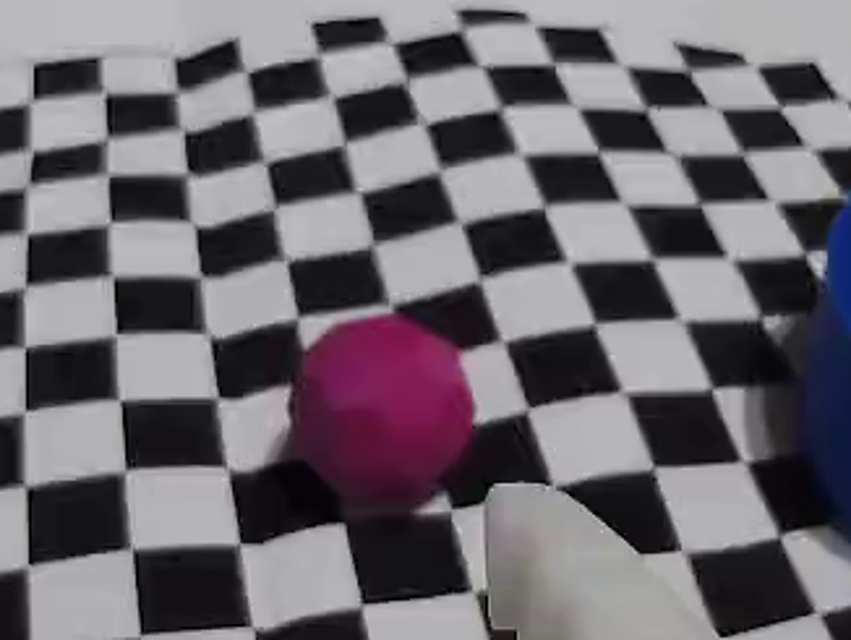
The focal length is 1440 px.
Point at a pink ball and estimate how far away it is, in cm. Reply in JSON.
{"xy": [382, 398], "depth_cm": 24.9}
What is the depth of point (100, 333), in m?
0.306
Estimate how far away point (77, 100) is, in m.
0.382
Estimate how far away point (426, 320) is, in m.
0.307
